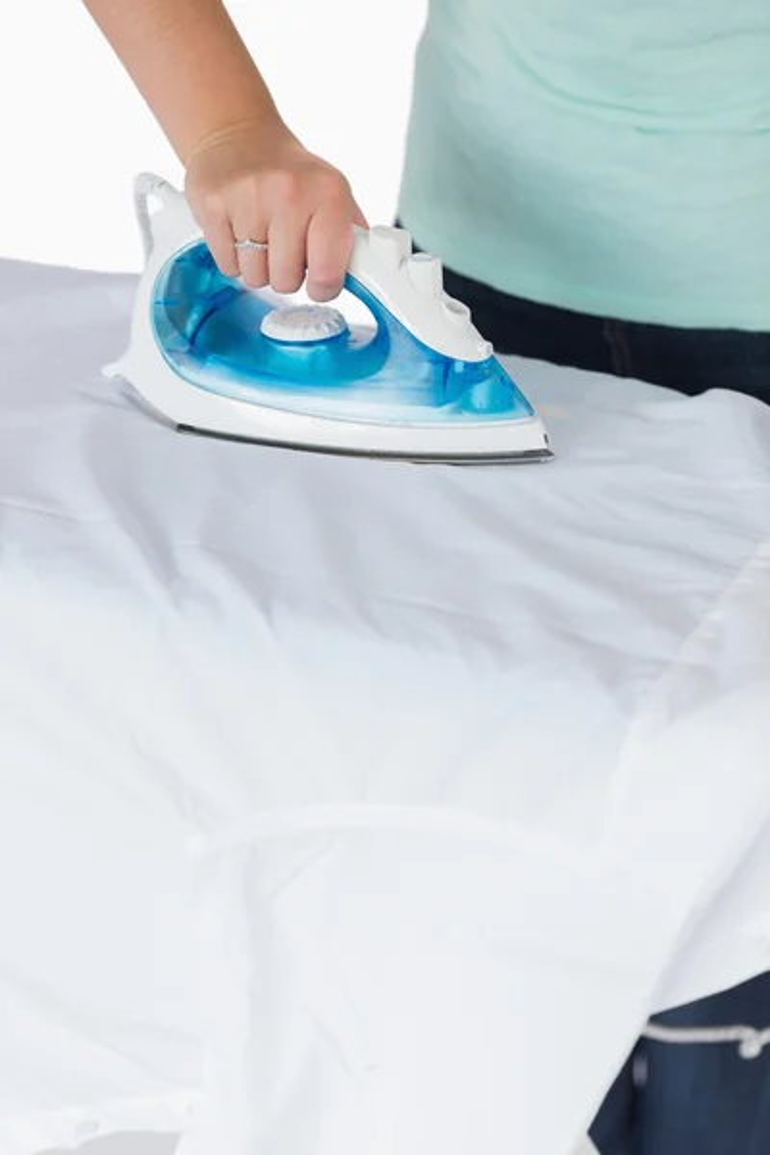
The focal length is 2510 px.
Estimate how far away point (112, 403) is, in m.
1.577
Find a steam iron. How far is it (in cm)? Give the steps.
Position in the image: (320, 353)
Edge pixels: (135, 303), (539, 422)
Span in the image = √((539 - 135)² + (422 - 303)²) = 421 px
Real span ≈ 26.0 cm
Depth = focal length × real span / span in the image = 2510 × 26.0 / 421 = 155.0 cm
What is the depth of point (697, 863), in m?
1.263
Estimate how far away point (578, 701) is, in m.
1.290
